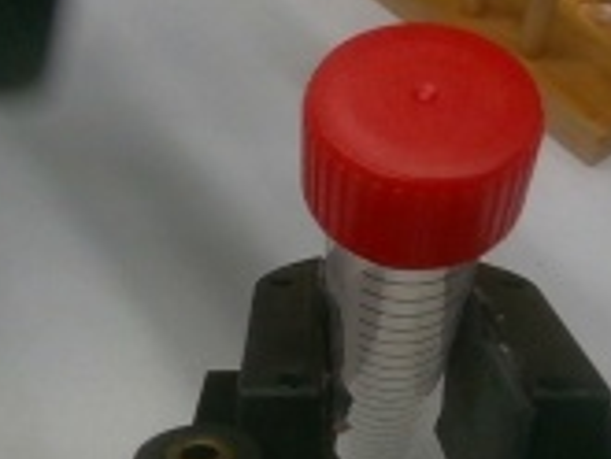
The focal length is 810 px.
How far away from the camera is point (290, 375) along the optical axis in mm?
78

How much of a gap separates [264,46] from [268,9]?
0.023m

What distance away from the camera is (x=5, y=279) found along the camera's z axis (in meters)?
0.248

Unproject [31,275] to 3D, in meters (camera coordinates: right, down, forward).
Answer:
(-0.085, 0.015, 0.249)

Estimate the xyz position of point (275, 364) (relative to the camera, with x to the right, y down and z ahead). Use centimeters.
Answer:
(-0.3, 1.4, 8.0)

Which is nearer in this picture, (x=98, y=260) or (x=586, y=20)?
(x=98, y=260)

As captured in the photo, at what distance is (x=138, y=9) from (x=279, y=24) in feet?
0.189

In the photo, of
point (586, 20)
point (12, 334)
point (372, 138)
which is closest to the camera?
point (372, 138)

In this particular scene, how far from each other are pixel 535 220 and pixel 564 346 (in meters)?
0.189

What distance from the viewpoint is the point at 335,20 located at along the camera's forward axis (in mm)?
328

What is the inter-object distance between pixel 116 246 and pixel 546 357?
195mm

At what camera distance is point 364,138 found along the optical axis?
0.058 metres

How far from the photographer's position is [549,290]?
0.812 feet

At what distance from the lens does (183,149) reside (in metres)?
0.283

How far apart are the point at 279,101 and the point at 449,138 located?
0.800ft

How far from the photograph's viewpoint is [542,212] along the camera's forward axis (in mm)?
267

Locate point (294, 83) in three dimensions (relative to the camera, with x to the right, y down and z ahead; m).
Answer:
(-0.004, -0.054, 0.305)

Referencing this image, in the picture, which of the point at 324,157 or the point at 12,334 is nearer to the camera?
the point at 324,157

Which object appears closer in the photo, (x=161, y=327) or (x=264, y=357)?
(x=264, y=357)

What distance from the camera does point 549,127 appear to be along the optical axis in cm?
28.7

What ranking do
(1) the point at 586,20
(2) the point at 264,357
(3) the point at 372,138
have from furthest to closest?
(1) the point at 586,20
(2) the point at 264,357
(3) the point at 372,138

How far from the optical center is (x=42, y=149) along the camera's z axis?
282mm

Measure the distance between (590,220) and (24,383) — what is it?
0.184m
